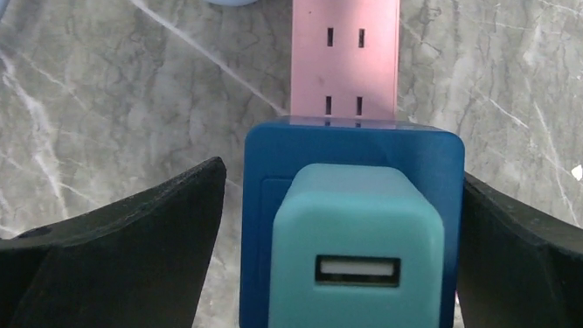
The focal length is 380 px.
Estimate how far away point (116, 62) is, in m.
0.16
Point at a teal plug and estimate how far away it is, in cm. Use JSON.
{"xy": [357, 255], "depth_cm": 7.0}
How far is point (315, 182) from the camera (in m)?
0.08
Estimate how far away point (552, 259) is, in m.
0.07
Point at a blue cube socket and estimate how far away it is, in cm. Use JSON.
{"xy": [289, 143], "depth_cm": 9.8}
